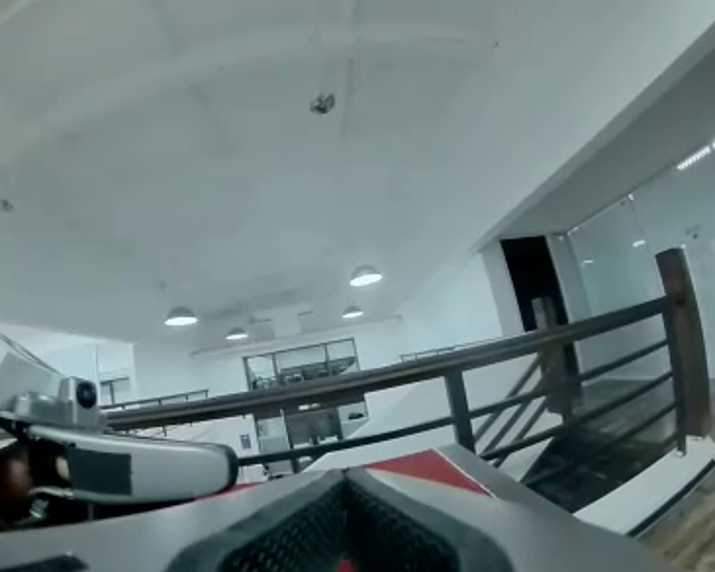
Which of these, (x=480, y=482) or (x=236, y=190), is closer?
(x=480, y=482)

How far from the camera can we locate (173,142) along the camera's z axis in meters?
2.748

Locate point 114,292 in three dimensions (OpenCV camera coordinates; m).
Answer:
(-4.429, 0.003, 4.444)

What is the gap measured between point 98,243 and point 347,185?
3.833 meters

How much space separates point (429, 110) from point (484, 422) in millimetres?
3394

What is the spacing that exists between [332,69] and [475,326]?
12.559 ft

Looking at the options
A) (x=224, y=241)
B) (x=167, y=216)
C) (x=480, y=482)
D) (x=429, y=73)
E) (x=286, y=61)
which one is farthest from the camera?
(x=224, y=241)

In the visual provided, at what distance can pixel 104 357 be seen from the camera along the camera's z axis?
17.103 feet

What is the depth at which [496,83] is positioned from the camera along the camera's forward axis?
2486 mm

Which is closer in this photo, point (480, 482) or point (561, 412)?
point (480, 482)

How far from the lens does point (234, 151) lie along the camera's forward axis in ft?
10.264

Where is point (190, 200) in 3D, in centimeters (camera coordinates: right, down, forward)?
(-218.9, -118.5, 357.4)

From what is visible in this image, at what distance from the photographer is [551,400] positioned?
2496 mm

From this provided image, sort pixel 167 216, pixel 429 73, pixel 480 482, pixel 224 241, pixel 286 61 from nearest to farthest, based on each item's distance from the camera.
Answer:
pixel 480 482
pixel 286 61
pixel 429 73
pixel 167 216
pixel 224 241

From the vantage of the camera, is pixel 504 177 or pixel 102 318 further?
pixel 102 318

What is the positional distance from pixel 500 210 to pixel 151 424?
10.991ft

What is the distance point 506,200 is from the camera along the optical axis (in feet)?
9.286

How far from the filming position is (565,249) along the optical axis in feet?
13.759

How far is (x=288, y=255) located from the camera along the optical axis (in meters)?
5.355

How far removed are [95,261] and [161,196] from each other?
78.87 inches

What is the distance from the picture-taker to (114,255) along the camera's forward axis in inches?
153.69

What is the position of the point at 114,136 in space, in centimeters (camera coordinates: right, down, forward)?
(-245.6, -163.7, 238.1)

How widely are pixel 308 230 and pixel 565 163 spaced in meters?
3.690
